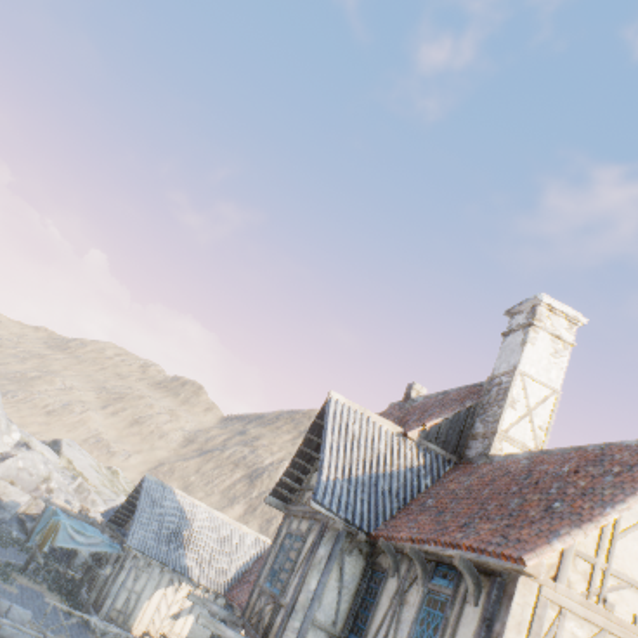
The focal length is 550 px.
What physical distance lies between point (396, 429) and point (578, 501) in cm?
674

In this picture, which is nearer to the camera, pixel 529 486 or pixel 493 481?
pixel 529 486

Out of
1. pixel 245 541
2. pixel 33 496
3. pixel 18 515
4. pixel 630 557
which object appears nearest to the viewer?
pixel 630 557

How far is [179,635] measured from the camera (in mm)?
24112

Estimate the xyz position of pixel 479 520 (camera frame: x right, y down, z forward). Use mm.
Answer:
(2518, 3284, 9448)

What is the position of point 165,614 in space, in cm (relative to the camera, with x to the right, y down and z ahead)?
(-689, 1311, 2397)

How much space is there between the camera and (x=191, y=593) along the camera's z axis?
1360 cm

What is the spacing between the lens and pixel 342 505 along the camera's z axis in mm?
11726

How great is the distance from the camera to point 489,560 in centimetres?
788

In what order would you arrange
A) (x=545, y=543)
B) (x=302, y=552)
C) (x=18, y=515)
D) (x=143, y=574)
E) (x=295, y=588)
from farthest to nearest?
(x=18, y=515)
(x=143, y=574)
(x=302, y=552)
(x=295, y=588)
(x=545, y=543)

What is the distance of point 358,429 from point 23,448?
105ft

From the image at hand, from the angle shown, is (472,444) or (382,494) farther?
(472,444)

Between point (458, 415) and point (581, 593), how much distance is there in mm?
7809

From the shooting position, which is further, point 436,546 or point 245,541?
point 245,541

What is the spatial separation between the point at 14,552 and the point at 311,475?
21.8m

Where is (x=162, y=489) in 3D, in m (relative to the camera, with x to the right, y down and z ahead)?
(-7.78, 8.39, 26.42)

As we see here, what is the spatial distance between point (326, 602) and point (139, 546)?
15090 millimetres

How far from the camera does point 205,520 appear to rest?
27.1 meters

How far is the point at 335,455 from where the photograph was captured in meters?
13.1

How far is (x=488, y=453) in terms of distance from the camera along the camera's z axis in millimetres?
14113

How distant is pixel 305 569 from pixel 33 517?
28.9 metres

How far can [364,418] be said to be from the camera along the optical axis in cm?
1484

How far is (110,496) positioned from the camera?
148 ft
